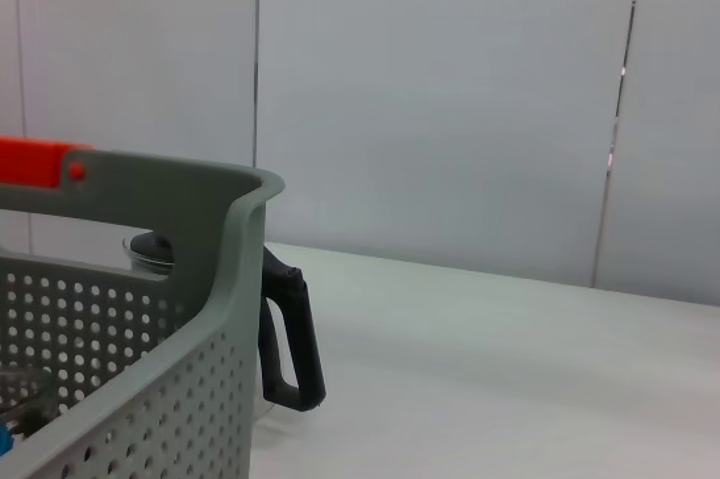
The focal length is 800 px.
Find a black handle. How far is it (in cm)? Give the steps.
Position in the image: (283, 284)
Edge pixels: (280, 260), (296, 410)
Span in pixels = √((296 − 280)² + (410 − 260)²) = 151 px
True span ≈ 9.6 cm
Depth = focal length × true span ÷ span in pixels = 800 × 9.6 ÷ 151 = 50.9 cm
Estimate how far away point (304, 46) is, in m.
0.87
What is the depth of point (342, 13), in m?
0.85
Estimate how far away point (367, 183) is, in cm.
89.5
